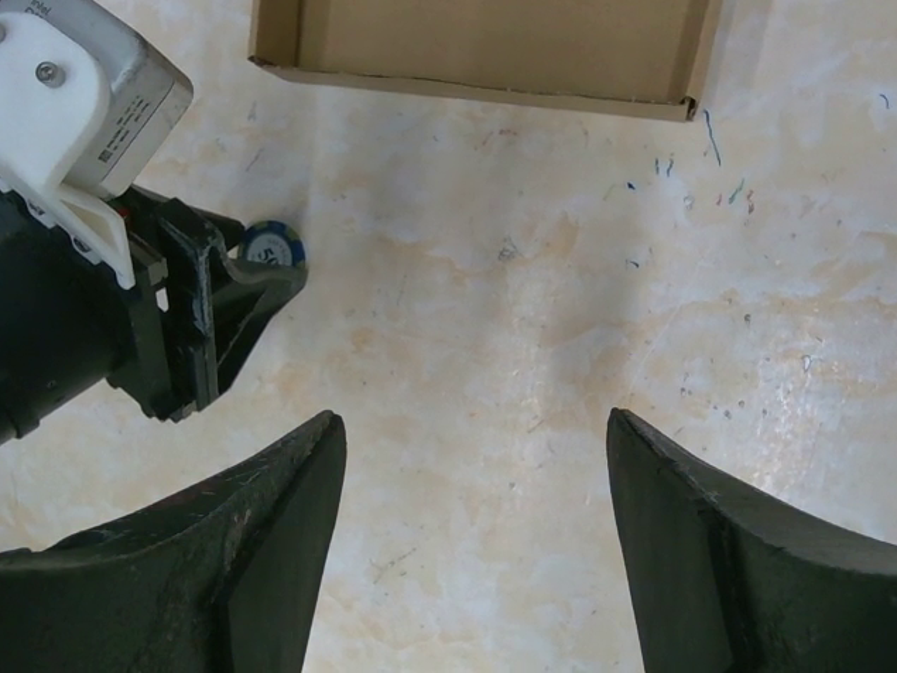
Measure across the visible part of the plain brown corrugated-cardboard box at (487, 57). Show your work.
Physical span ≈ 20.0 cm
Edges: (250, 57), (708, 57)
Span in pixels = 708 - 250 = 458 px
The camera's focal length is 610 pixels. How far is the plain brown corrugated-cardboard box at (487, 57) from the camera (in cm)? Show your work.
Depth = focal length · physical span / span in pixels = 610 · 20.0 / 458 = 26.6 cm
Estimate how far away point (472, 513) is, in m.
0.304
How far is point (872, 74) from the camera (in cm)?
24.2
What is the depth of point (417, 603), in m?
0.317
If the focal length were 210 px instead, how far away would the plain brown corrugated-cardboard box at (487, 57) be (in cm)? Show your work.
Depth = focal length · physical span / span in pixels = 210 · 20.0 / 458 = 9.2 cm
